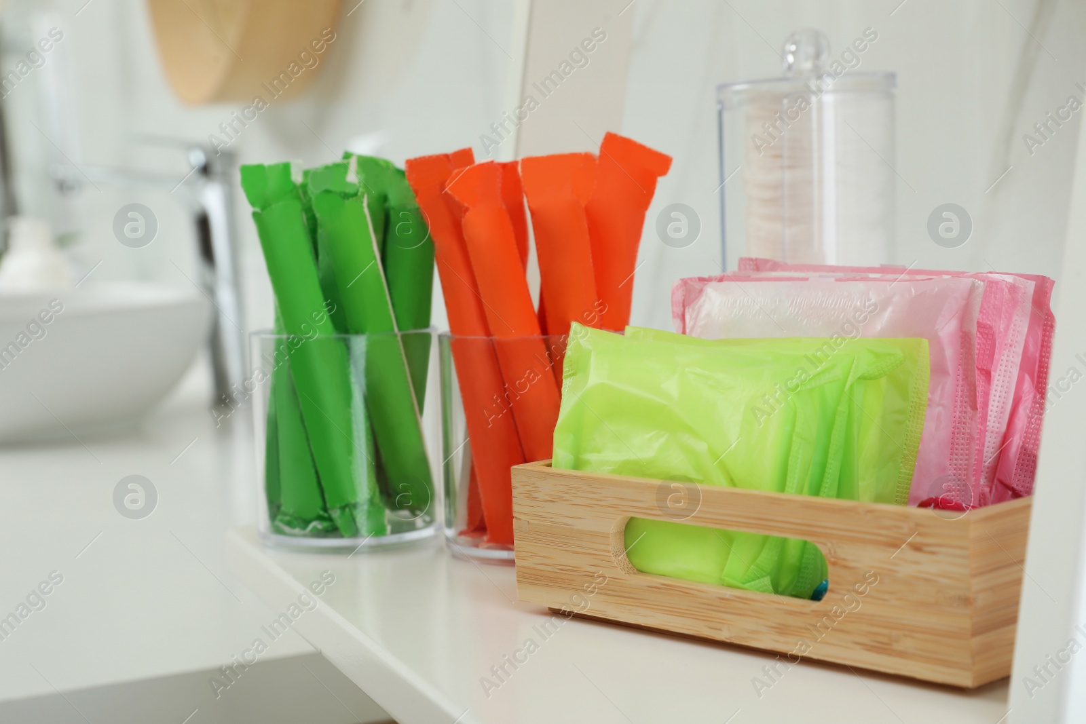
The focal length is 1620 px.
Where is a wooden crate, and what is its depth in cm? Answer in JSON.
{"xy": [860, 544], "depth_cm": 54.7}
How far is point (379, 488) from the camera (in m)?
0.747
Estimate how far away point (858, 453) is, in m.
0.577
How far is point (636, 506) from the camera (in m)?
0.596
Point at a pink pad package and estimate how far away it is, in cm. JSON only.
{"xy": [996, 366], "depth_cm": 59.3}
